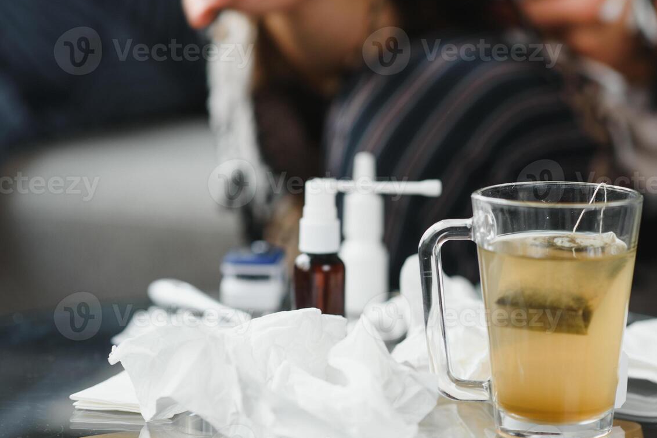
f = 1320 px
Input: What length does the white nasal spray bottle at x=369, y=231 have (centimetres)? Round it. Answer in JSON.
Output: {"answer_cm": 9}
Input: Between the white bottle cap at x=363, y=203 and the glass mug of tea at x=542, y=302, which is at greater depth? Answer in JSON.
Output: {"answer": "white bottle cap"}
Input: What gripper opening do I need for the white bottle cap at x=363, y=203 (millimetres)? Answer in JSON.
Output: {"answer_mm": 23}
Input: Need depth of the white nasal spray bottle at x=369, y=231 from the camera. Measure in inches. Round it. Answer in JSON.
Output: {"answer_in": 30}
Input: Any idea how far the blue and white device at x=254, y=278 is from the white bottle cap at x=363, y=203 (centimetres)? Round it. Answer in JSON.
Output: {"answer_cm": 8}
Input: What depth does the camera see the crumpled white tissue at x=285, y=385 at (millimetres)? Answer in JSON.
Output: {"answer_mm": 563}
